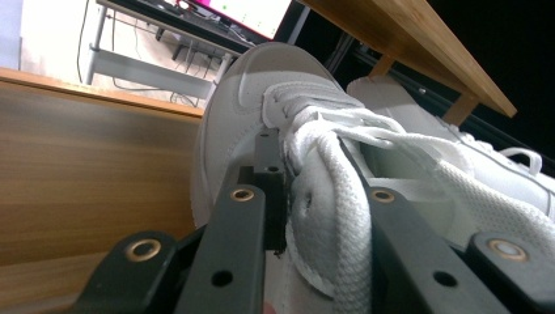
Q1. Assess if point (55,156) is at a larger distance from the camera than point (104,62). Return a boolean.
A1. false

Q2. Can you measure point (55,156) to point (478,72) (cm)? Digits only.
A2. 32.3

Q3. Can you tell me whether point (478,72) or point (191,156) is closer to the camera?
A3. point (478,72)

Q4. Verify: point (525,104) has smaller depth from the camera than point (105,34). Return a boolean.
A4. true

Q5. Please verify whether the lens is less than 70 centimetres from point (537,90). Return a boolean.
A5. false

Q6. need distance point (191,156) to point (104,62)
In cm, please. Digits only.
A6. 163.2

